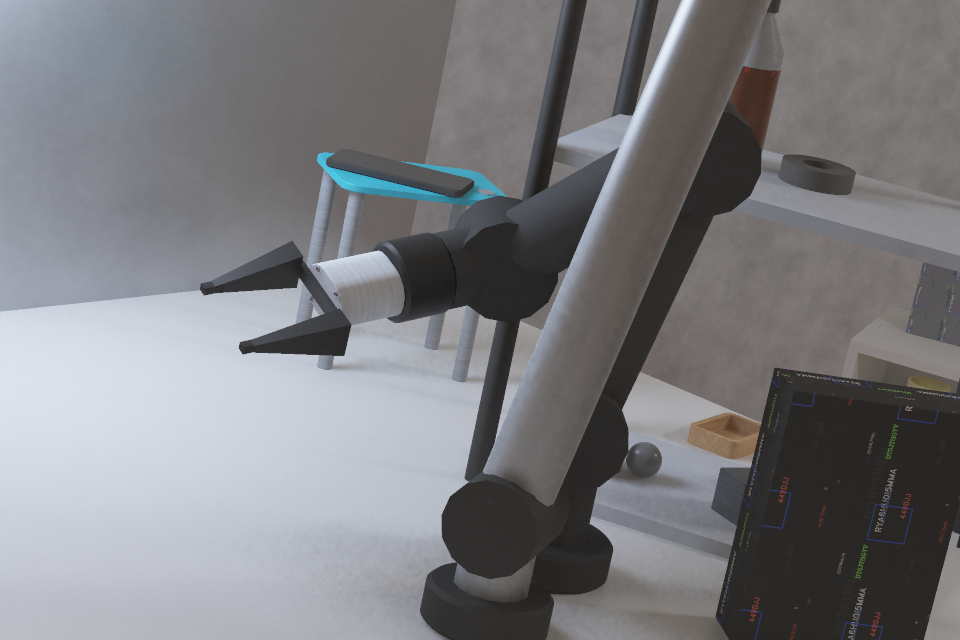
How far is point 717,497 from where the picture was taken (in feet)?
8.116

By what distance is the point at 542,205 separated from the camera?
2.260 metres

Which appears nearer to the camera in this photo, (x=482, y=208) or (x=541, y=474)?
(x=541, y=474)

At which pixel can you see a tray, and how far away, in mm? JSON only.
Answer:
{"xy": [725, 435], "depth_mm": 2754}

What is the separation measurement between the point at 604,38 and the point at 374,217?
6.393ft

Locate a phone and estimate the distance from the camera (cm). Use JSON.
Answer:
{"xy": [400, 173], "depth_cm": 270.3}

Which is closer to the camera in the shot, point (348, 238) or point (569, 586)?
point (569, 586)

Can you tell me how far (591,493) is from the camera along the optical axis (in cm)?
224.1

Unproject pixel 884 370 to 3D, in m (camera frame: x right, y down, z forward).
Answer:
(0.696, 0.087, 4.470)

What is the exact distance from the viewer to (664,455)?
261.1cm

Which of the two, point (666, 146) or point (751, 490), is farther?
point (751, 490)

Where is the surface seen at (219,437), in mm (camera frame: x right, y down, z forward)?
(-245, 110, 2444)

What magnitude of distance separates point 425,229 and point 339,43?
200.5cm

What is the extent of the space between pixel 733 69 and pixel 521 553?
418mm

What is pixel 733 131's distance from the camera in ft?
6.980

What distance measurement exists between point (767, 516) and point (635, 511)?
0.941 ft

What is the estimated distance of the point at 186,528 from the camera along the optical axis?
2206 millimetres

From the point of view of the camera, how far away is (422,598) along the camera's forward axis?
6.955ft

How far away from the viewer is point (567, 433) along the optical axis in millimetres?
2049
